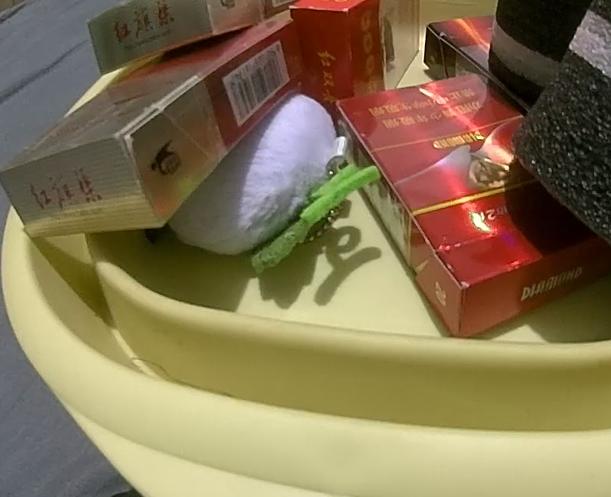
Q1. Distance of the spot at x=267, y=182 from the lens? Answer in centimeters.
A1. From the viewpoint of this photo, the spot at x=267, y=182 is 13.6 cm away.

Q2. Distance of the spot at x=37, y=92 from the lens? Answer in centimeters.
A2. From the viewpoint of this photo, the spot at x=37, y=92 is 29.1 cm away.

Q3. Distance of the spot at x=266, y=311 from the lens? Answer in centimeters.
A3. From the viewpoint of this photo, the spot at x=266, y=311 is 14.6 cm away.

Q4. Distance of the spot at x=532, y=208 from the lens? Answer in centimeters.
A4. From the viewpoint of this photo, the spot at x=532, y=208 is 12.4 cm away.

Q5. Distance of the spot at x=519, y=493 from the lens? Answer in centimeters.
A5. From the viewpoint of this photo, the spot at x=519, y=493 is 5.6 cm away.

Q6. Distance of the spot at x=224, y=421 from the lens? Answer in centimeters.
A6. From the viewpoint of this photo, the spot at x=224, y=421 is 7.1 cm away.

